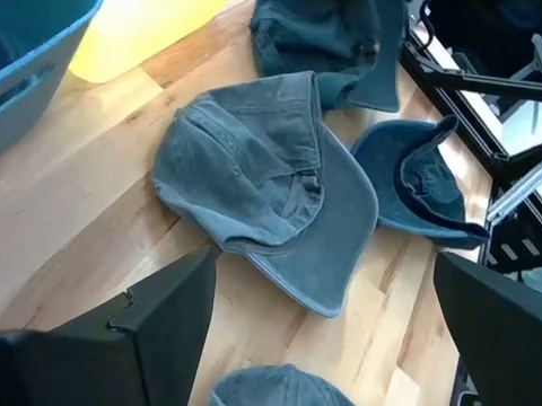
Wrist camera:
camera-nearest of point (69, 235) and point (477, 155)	point (69, 235)
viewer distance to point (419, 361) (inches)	16
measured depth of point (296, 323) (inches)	13
